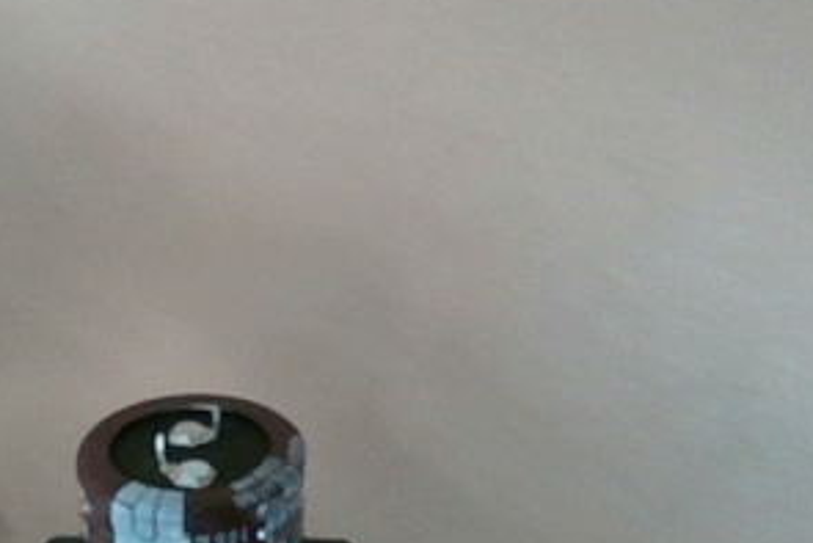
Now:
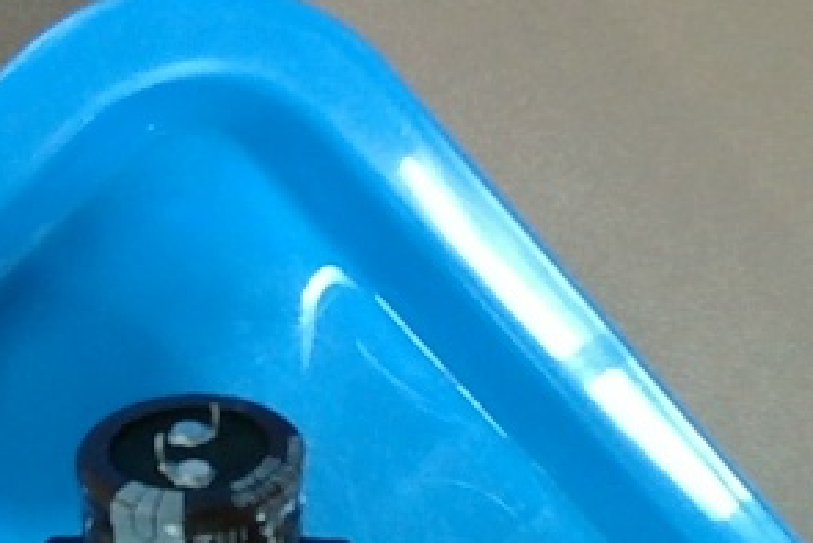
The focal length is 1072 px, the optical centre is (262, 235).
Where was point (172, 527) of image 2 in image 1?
moved
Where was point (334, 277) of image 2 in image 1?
out of view
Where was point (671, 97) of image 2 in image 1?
out of view
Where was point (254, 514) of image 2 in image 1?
moved
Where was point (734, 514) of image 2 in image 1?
out of view
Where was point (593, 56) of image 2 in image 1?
out of view
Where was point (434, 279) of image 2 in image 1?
out of view
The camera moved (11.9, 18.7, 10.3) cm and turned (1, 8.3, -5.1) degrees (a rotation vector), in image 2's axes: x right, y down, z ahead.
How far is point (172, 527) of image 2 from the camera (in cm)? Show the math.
In image 1: it moved, so can't triangulate
Depth by eye ≈ 12.4 cm
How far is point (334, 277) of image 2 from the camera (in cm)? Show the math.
In image 1: out of view, so can't triangulate
Depth by eye ≈ 18.6 cm
